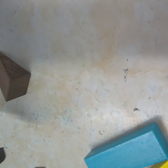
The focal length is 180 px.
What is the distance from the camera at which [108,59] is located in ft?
0.560

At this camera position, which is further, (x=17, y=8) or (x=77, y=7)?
(x=17, y=8)

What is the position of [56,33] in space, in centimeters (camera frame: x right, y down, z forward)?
(-2.7, -5.0, 19.9)

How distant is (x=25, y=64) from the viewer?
9.36 inches

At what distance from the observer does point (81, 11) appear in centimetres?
17.5

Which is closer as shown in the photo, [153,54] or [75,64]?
[153,54]

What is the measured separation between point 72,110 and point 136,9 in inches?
4.92

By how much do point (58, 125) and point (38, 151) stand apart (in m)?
0.057

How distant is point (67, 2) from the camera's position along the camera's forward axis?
18.1 centimetres

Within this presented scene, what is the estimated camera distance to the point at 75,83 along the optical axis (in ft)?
0.662

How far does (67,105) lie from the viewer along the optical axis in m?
0.216

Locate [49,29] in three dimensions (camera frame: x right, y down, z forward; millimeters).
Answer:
(-34, -54, 203)

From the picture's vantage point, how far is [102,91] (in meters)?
0.184

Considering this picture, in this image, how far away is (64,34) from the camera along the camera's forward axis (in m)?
0.193

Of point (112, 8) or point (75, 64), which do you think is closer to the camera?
point (112, 8)

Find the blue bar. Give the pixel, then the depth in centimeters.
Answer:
(127, 153), 17.0 centimeters

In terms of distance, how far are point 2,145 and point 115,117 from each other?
19.7cm

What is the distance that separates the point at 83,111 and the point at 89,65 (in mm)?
50
